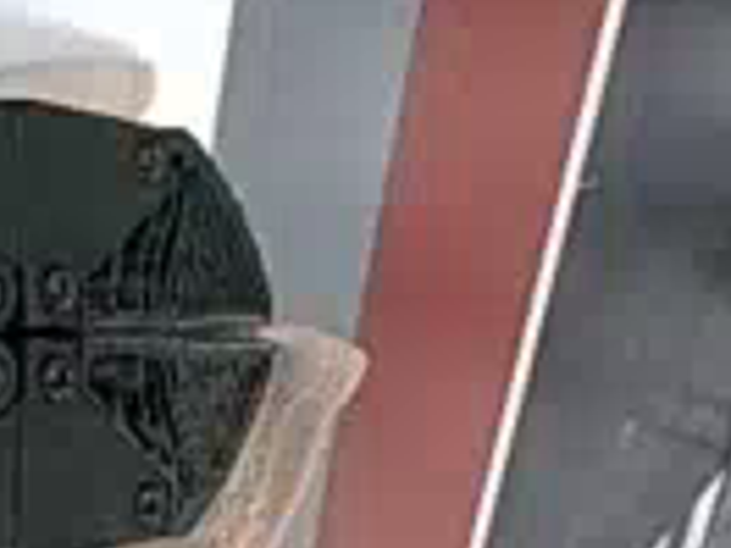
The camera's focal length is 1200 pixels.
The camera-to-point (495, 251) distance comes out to 9 feet.
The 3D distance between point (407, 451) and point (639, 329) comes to 5 feet.
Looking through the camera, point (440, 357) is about 9 feet away.
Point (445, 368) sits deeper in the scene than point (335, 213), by 2 feet.
